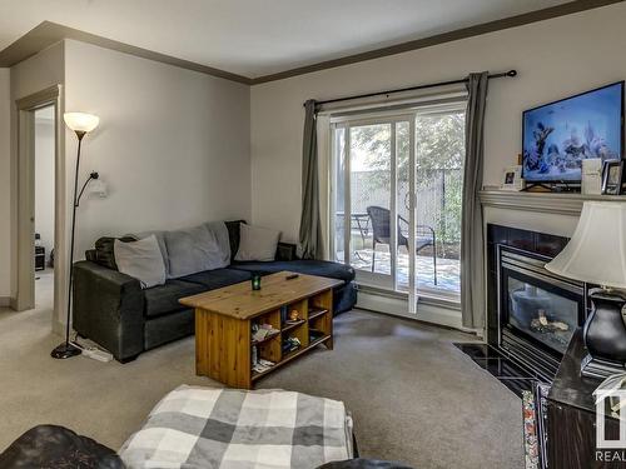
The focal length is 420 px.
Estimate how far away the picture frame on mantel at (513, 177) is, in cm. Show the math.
Opposite edges: (517, 164), (517, 190)
Actual span ≈ 20.4 cm
Span in the image = 190 - 164 = 26 px
Distance from the camera = focal length · actual span / span in the image = 420 · 20.4 / 26 = 329.5 cm
